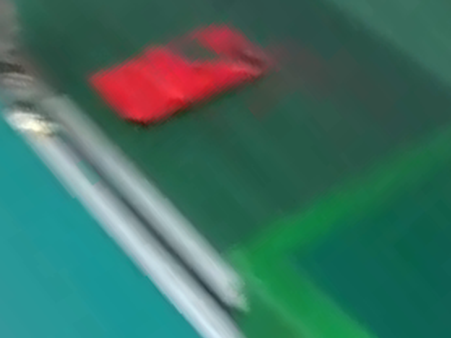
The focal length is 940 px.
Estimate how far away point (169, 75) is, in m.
0.72
